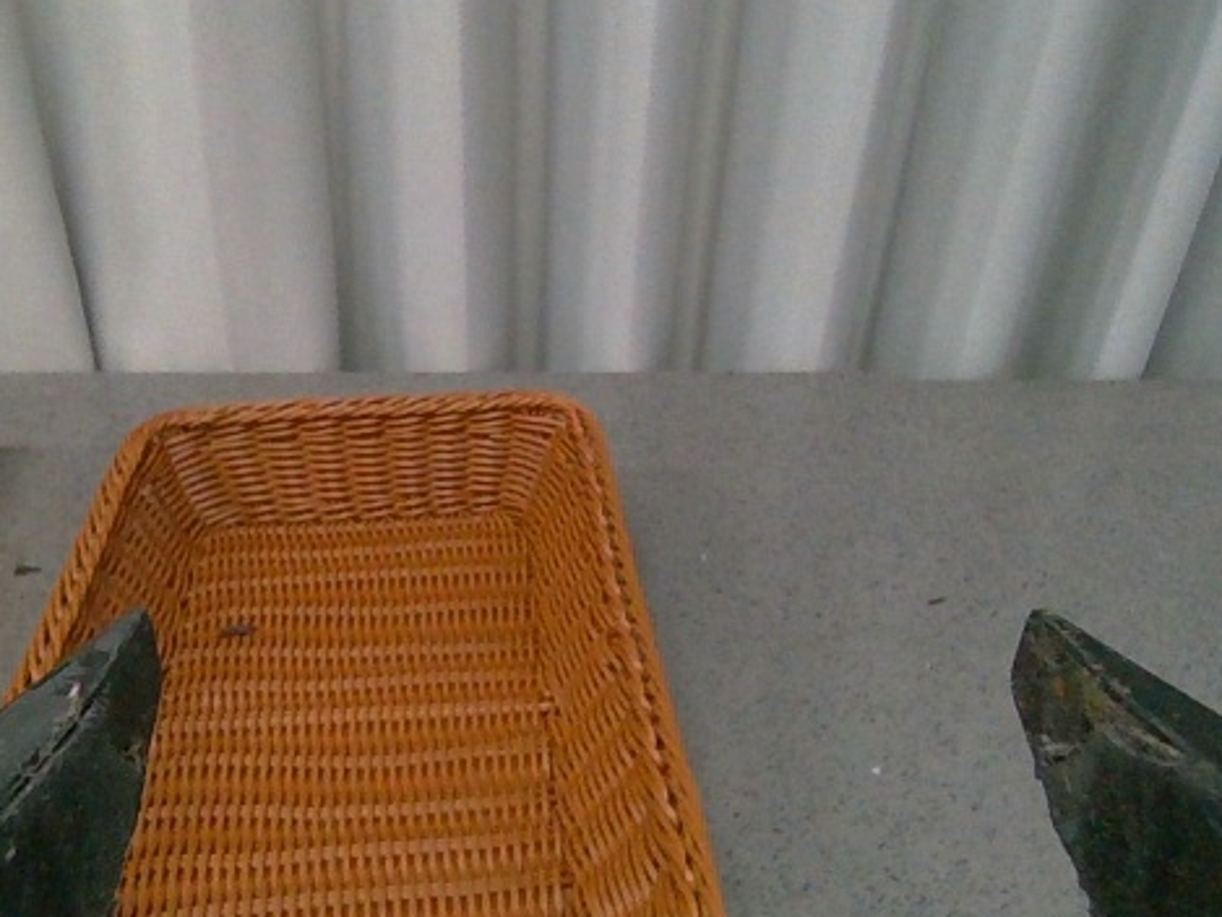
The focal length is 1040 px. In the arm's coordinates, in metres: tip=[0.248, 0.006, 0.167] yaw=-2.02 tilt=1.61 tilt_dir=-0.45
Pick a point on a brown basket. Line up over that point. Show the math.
Brown basket: at (423, 806)
Going straight down, the gripper lands: below the image
Error right in the image ≈ -0.038 m
Error up in the image ≈ 0.204 m
Image right, in the arm's axes = (cos(yaw), sin(yaw)) = (cos(-2.02), sin(-2.02)) = (-0.434, -0.901)
Image up, in the arm's axes = (-sin(yaw), cos(yaw)) = (0.901, -0.434)
Move = error right × image right + error up × image up = -0.038 × (-0.434, -0.901) + 0.204 × (0.901, -0.434) = (0.200, -0.054) m
Goal = tip + move = (0.248, 0.006) + (0.200, -0.054) = (0.448, -0.048) m
Length of the move = √(0.200² + (-0.054)²) = 0.207 m
Already lined up (within 0.02 m)? 0.207 ≥ 0.02, so no
